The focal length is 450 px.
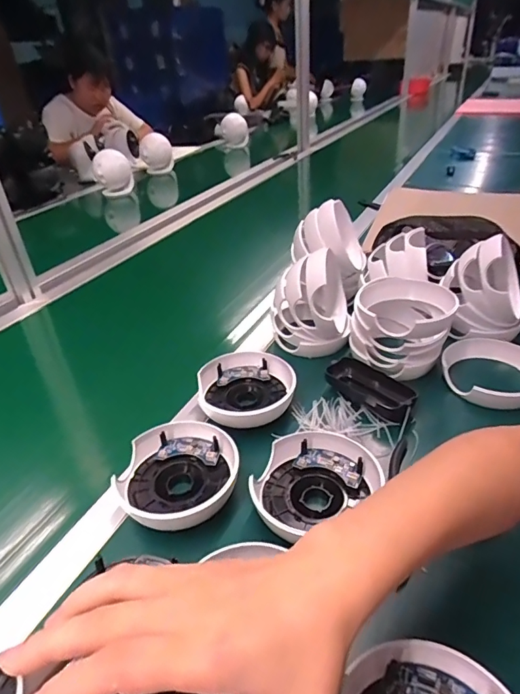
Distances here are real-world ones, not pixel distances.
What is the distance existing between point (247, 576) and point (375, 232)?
1.136m

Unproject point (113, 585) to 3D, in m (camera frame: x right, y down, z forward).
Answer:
(-0.067, 0.109, 0.206)

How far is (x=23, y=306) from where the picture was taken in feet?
2.715

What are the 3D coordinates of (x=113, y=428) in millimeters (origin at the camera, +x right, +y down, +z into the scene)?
(-350, 194, 1081)

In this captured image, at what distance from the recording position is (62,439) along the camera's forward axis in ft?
3.362

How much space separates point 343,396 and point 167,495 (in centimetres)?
23.9

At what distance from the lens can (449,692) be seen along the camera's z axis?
28.0cm

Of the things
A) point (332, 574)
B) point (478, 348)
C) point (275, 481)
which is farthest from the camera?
point (478, 348)

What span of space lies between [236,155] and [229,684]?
87.58 inches

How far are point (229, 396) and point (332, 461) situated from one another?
15.4 cm

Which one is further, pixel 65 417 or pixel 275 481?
pixel 65 417

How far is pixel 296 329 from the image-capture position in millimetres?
610

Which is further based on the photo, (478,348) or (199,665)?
(478,348)

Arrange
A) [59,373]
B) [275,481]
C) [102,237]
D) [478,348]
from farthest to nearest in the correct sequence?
[102,237]
[59,373]
[478,348]
[275,481]

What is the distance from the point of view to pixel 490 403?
0.529 meters

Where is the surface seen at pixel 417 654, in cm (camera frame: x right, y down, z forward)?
(10.2, 20.0, 29.3)

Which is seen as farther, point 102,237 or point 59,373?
point 102,237

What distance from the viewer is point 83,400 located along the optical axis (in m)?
1.025

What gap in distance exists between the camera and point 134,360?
106.7cm

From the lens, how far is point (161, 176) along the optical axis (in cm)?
174.3

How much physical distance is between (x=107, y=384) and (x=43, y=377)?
139mm

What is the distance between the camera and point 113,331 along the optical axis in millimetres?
1015
